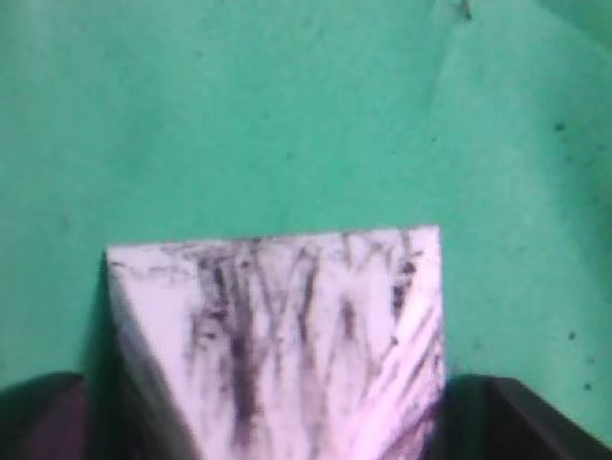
Camera distance of the point located at (287, 371)?
111 mm
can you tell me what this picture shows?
it's a blurry close-up of a white, flat-edged object with black streaks between two dark gripper tips, with a speckled green surface behind it.
Are the camera and pixel (177, 51) separated by more than 300 mm? Reply YES or NO.
NO
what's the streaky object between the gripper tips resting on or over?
the white object with dark streaks is over a green surface, between the two dark gripper tips.
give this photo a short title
white streaked object against green
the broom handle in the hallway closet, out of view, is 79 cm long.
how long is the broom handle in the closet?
the broom handle is 79 cm long.
Pixel (257, 429) to pixel (8, 403), how far?
48 mm
For this image, determine the depth of pixel (78, 35).
116 mm
